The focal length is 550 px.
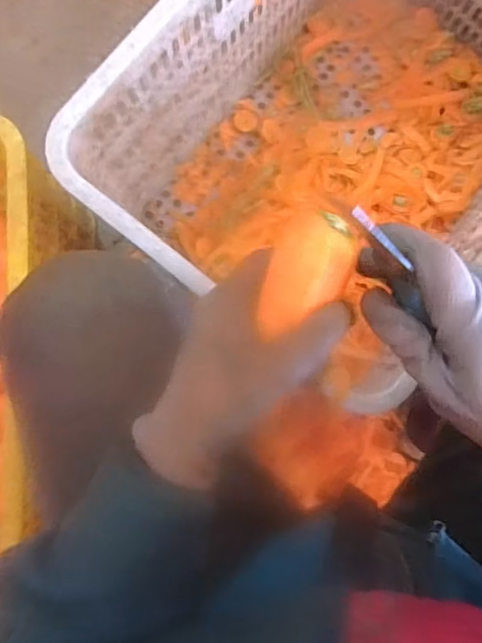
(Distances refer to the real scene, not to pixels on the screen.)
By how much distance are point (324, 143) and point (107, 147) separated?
1.189 ft

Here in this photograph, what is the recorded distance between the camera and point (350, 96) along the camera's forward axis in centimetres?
86.4

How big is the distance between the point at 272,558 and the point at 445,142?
0.706 m

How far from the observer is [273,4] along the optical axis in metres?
0.725

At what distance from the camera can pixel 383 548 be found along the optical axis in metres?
0.374

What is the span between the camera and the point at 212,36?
25.75 inches

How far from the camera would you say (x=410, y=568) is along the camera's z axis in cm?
35.1

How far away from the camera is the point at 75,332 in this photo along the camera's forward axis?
1.300 ft

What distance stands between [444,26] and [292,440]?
2.382 ft

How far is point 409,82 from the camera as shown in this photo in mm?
850

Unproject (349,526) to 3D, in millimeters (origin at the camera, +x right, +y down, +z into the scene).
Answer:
(83, 153, 409)

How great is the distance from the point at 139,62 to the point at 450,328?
0.457 meters

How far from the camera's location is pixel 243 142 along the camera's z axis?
0.867 m

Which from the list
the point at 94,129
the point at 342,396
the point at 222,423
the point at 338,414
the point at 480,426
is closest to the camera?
the point at 480,426

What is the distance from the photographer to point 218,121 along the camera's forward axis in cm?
84.5

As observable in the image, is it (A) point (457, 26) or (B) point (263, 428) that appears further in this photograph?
(A) point (457, 26)

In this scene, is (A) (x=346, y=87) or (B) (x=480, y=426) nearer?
(B) (x=480, y=426)

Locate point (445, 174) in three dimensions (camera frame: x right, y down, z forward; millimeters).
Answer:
(321, -229, 812)

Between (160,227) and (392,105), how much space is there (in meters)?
0.421

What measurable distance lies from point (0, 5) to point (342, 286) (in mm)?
902

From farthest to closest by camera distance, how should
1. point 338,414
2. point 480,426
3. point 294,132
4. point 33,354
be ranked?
point 294,132 > point 338,414 > point 33,354 > point 480,426

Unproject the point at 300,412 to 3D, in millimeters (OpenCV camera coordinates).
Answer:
(80, 116, 702)

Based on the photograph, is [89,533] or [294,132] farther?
[294,132]
